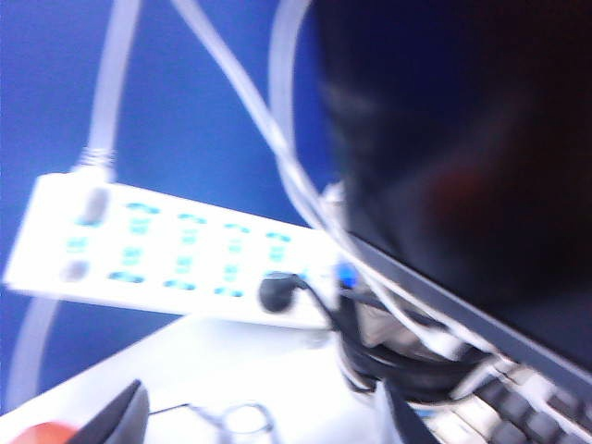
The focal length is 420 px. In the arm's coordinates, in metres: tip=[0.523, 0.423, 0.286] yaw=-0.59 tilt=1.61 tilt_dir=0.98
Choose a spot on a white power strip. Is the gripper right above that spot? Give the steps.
White power strip: pixel (141, 249)
Going straight down, the gripper lands: below the image
Gap right in the image ~ -0.156 m
Gap up in the image ~ 0.238 m
Image right, in the arm's axes = (cos(yaw), sin(yaw)) = (cos(-0.59), sin(-0.59)) = (0.831, -0.556)
Image up, in the arm's axes = (-sin(yaw), cos(yaw)) = (0.556, 0.831)
Move = gap right * image right + gap up * image up = -0.156 * (0.831, -0.556) + 0.238 * (0.556, 0.831) = (0.003, 0.285) m
Target = tip + move = (0.523, 0.423) + (0.003, 0.285) = (0.526, 0.708) m
Length of the move = sqrt(0.003**2 + 0.285**2) = 0.285 m
Lined up (within 0.02 m)? 0.285 >= 0.02, so no
